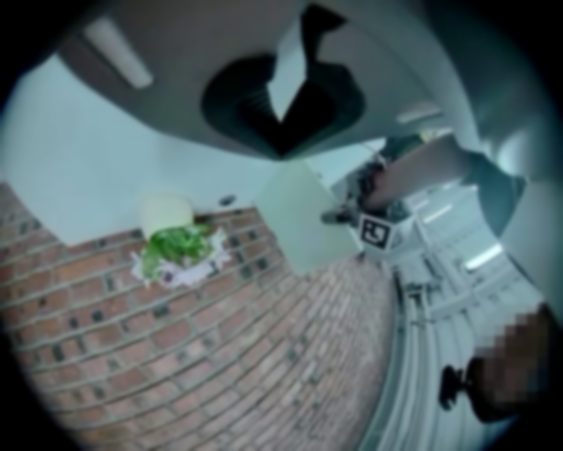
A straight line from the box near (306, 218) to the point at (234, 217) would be 290 millimeters long.
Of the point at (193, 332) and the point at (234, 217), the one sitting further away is the point at (234, 217).
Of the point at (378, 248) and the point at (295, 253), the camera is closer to the point at (378, 248).
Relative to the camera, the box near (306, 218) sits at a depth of 382 millimeters.
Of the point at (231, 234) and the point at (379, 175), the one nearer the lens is the point at (379, 175).
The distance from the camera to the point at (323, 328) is 519 millimeters.
